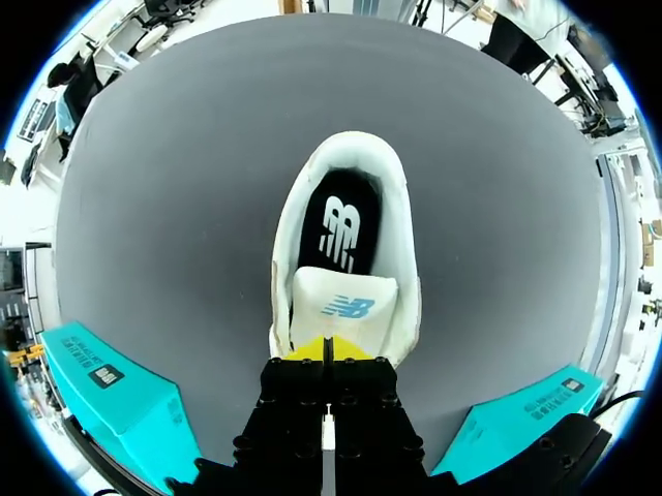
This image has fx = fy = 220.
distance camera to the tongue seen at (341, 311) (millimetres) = 123
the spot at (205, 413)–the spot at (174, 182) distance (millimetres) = 324
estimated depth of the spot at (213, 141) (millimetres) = 216
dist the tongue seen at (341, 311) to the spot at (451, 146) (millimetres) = 237
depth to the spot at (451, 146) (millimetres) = 215
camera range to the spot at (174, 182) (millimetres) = 216
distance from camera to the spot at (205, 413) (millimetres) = 214
